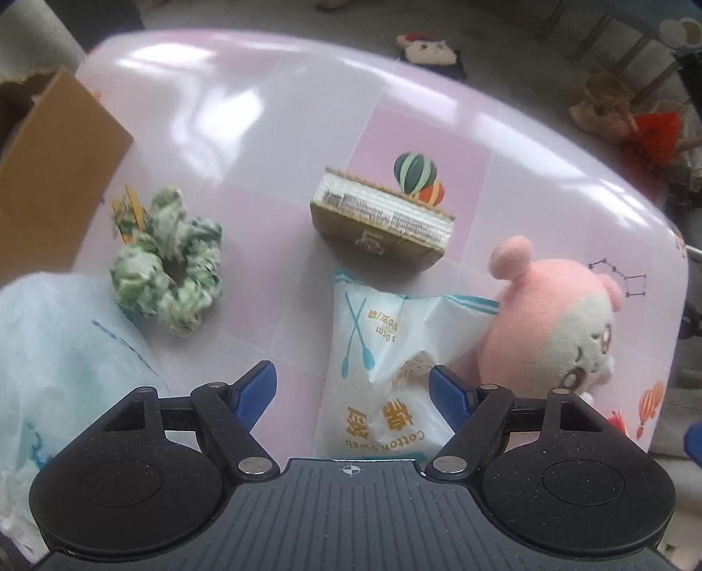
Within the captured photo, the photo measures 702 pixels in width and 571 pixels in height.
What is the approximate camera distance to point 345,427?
16.0 cm

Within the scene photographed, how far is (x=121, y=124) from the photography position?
21.1 centimetres

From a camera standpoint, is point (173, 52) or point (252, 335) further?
point (173, 52)

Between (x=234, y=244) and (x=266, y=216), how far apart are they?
2.9 centimetres

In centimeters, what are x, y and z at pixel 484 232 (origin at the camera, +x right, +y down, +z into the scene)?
(9.4, -4.1, 21.7)

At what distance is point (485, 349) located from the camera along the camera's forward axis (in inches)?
6.43

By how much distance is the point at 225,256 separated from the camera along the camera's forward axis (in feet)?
0.702

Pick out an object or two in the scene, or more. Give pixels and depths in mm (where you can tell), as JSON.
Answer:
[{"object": "cardboard box", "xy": [53, 163]}, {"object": "green scrunchie", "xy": [169, 264], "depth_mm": 194}, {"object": "small brown notebook block", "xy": [382, 220], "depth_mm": 161}, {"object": "light blue soft bag", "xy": [57, 352]}, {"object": "pink table", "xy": [246, 123], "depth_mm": 228}, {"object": "pink plush doll", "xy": [553, 325], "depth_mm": 139}]

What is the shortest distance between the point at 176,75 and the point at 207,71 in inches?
1.44

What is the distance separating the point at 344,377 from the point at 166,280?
12.5cm

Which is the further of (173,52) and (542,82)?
(542,82)

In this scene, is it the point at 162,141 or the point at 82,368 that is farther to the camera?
the point at 162,141

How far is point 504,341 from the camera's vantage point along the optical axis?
152mm

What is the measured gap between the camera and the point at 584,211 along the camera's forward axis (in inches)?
8.69

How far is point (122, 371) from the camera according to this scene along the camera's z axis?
147mm

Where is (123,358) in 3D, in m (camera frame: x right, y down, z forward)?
(-0.132, 0.039, 0.155)

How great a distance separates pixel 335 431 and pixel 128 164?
0.273 meters

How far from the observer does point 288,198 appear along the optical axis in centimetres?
21.9
